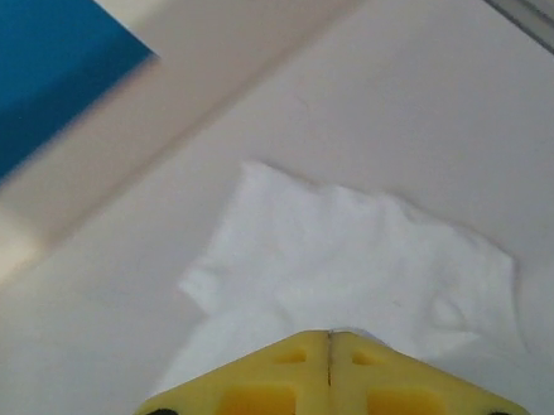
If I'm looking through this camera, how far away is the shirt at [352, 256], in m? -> Roughly 0.503 m.
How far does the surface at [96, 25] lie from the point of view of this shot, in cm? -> Roughly 54.1 cm.
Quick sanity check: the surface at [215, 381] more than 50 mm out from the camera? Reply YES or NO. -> YES.
